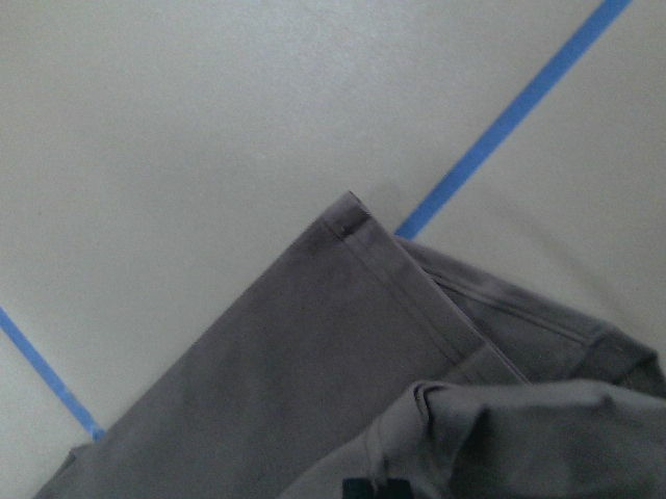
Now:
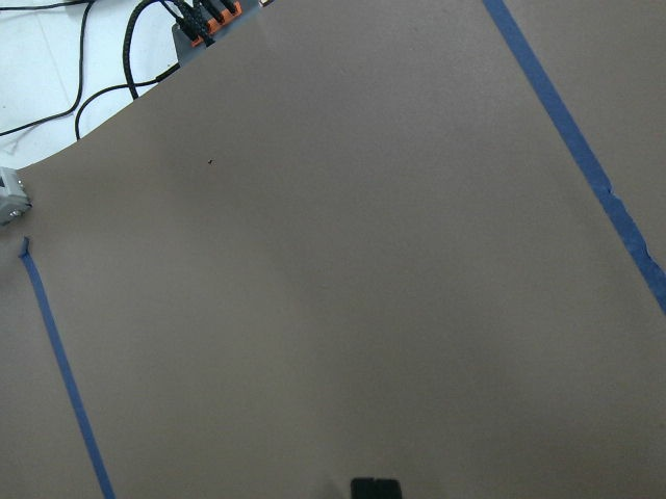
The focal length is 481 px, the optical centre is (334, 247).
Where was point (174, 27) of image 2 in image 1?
out of view
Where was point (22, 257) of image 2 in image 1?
out of view
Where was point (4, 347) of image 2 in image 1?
out of view
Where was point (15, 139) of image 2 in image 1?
out of view
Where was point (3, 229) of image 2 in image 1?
out of view
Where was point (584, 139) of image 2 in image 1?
out of view
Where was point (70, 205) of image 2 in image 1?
out of view
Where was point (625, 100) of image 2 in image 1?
out of view
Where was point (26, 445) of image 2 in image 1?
out of view
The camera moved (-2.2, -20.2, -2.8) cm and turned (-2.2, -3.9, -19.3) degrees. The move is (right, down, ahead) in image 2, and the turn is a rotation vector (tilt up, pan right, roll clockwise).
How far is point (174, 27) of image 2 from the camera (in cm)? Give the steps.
Same point in image 1: out of view, so can't triangulate
Depth by eye ≈ 46.3 cm
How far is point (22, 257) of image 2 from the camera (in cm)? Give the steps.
Same point in image 1: out of view, so can't triangulate
Depth by eye ≈ 39.9 cm
